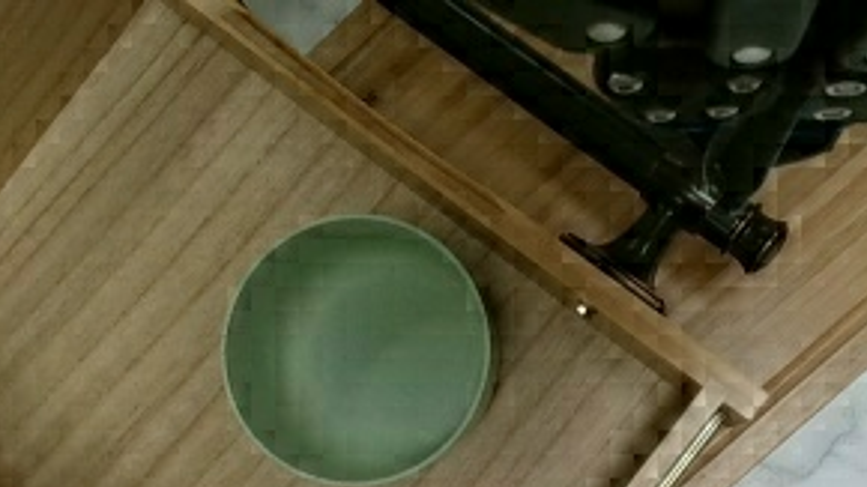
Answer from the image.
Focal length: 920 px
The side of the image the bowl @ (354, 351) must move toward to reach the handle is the right.
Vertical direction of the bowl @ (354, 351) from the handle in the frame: down
